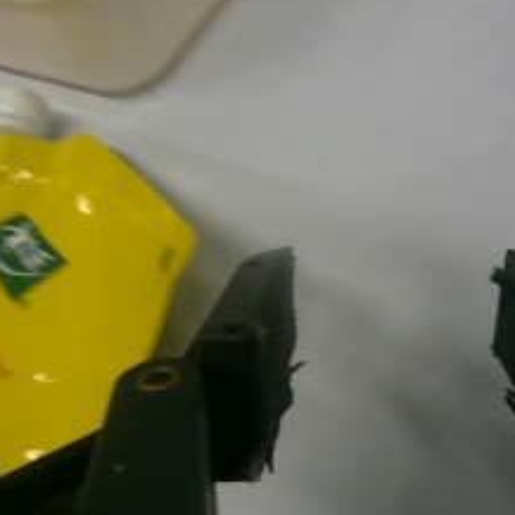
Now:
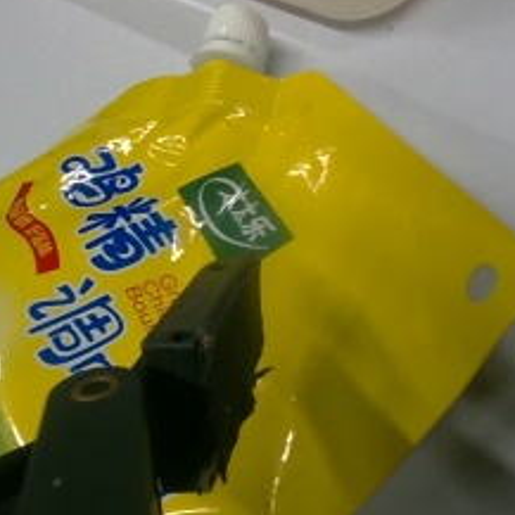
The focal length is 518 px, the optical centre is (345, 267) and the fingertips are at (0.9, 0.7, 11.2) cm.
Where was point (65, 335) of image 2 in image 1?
out of view
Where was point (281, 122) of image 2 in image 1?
[59, 176]
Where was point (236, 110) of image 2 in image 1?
[20, 172]
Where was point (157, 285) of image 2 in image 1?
out of view
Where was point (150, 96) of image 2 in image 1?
out of view
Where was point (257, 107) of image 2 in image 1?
[38, 168]
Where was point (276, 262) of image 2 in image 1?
[55, 284]
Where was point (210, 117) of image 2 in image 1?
out of view
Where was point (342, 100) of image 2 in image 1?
[104, 152]
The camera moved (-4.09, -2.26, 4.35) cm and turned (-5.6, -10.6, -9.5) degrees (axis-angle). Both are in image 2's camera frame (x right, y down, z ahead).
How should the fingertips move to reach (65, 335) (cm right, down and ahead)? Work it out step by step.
Same point in image 1: out of view, so can't triangulate
Estimated depth ≈ 12.5 cm
Right of the camera = (x − centre x) × depth / focal length = (65 − 345) × 12.5 / 518 = -6.8 cm
Down from the camera = (y − centre y) × depth / focal length = (335 − 267) × 12.5 / 518 = 1.6 cm
From the fingertips = (right, down, depth) − fingertips = (-6.8, 1.6, 12.5) − (0.9, 0.7, 11.2) = (-7.7, 0.9, 1.3) cm
Is that point where the fingertips would close? no
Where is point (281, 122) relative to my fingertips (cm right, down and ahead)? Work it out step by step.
Same point in image 1: (59, 176)
Lens distortion: small
Corrected for the turn = (59, 176) rotated by (5.6, 10.6, 9.5) degrees = (189, 96)
Disparity in x = 189 − 281 = -92 px
Pixels from centre = 189 − 345 = -156 px
Depth = (focal length × move right − pixels from centre × move ahead) / disparity = (518 × (-4.09) − (-156) × 4.35) / (-92) = (-2118.62 − (-678.6)) / (-92) = -1440.02 / (-92) = 15.7 cm
Right of the camera = (x − centre x) × depth / focal length = (281 − 345) × 15.7 / 518 = -1.9 cm
Down from the camera = (y − centre y) × depth / focal length = (122 − 267) × 15.7 / 518 = -4.4 cm
From the fingertips = (right, down, depth) − fingertips = (-1.9, -4.4, 15.7) − (0.9, 0.7, 11.2) = (-2.8, -5.1, 4.5) cm
Is that point where the fingertips would close? no
